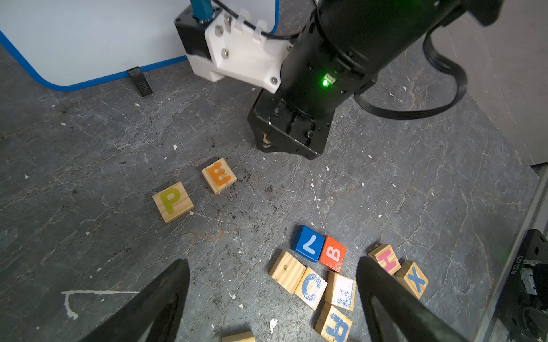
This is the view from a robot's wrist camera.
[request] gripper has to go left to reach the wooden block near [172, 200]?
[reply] yes
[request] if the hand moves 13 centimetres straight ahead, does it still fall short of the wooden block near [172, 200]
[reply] no
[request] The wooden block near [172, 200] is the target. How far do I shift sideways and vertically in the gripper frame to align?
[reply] left: 10.5 centimetres / down: 3.4 centimetres
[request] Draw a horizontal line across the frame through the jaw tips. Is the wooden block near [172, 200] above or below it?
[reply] above
